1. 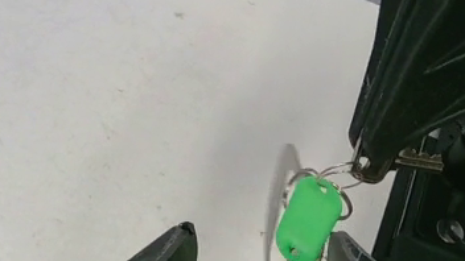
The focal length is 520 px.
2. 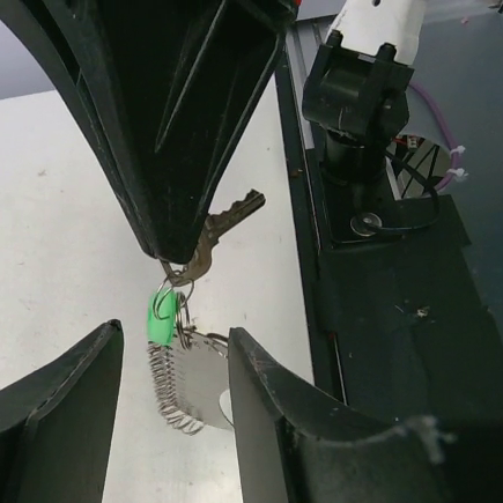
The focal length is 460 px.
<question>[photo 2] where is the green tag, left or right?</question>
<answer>left</answer>
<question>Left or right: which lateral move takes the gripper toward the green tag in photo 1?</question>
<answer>right</answer>
